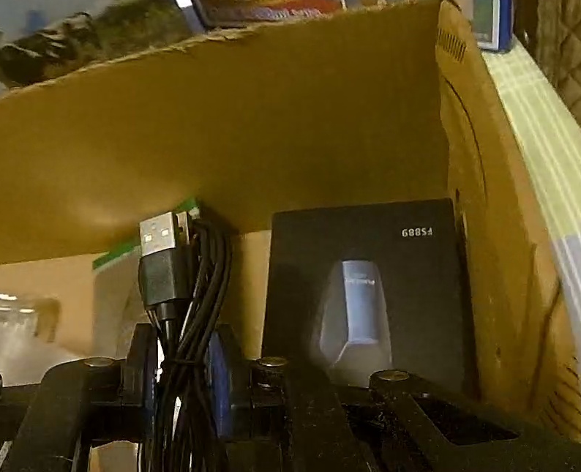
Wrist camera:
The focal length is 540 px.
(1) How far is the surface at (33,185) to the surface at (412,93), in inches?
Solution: approximately 7.0 in
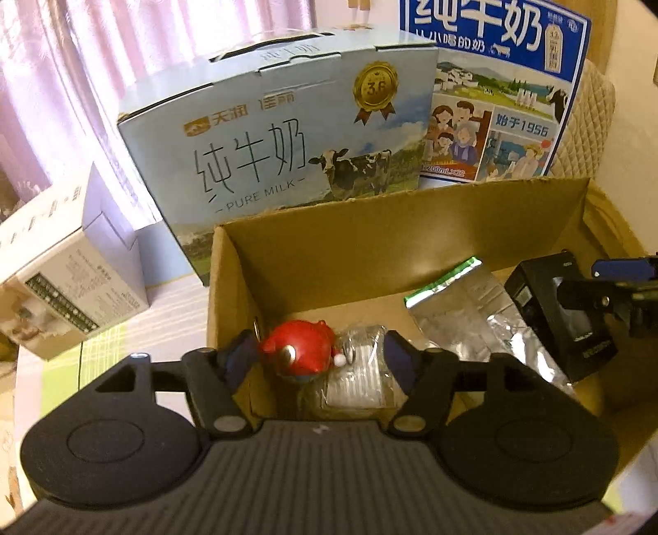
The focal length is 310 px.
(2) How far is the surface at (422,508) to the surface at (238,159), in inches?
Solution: approximately 9.2 in
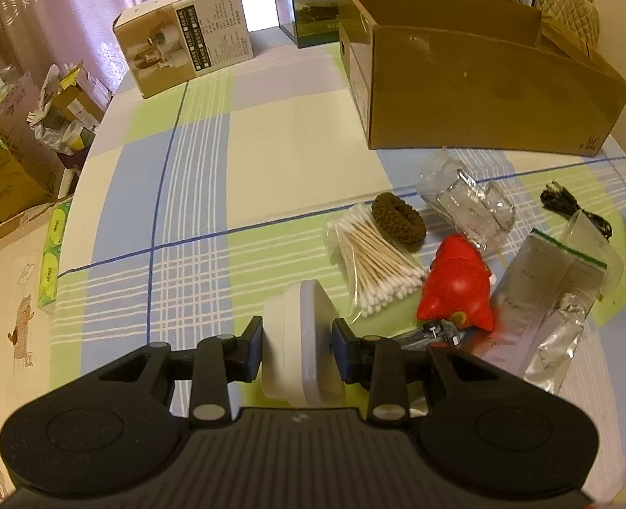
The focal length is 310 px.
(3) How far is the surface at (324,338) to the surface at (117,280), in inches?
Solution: approximately 8.0 in
